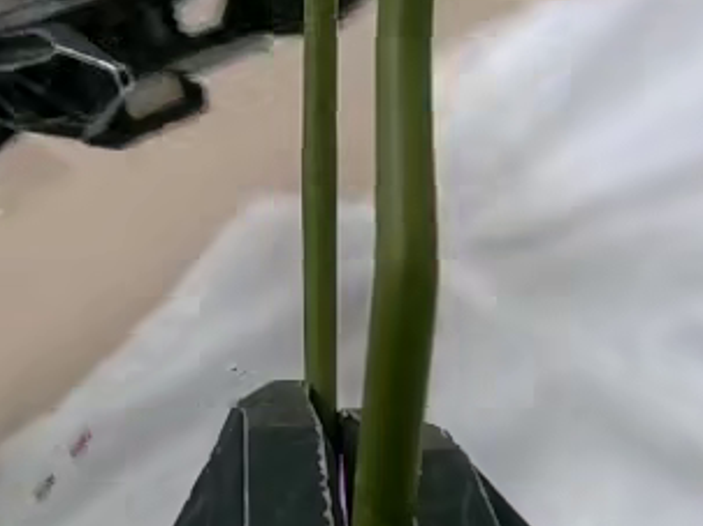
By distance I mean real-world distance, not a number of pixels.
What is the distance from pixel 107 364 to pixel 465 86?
20.5 centimetres

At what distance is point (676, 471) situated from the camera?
25.4cm

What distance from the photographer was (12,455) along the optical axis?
39.7 cm

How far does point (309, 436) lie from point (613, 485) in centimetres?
20.3

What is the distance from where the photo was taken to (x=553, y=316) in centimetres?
31.6

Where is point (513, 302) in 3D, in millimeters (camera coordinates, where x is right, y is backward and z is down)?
(56, -329, 14)

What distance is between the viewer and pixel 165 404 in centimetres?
37.6

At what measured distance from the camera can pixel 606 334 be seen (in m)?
0.300

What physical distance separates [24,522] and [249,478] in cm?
32.5

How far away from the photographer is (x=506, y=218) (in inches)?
14.22

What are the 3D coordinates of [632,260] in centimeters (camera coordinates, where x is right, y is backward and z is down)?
(9.2, -31.8, 0.0)

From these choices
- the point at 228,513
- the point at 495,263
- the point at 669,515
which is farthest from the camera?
the point at 495,263

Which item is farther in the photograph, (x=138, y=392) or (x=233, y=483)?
(x=138, y=392)

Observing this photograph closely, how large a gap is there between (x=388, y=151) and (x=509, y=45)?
387 millimetres

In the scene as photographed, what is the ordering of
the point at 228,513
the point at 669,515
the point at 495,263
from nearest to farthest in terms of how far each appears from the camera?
the point at 228,513
the point at 669,515
the point at 495,263

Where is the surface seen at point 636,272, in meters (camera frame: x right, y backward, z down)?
(0.093, -0.314, 0.004)

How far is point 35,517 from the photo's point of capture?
35.8 cm

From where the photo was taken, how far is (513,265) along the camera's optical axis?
1.120 feet

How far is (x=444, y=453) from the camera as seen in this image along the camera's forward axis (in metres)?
0.077

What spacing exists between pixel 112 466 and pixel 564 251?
0.193 m

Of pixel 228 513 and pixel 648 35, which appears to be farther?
pixel 648 35
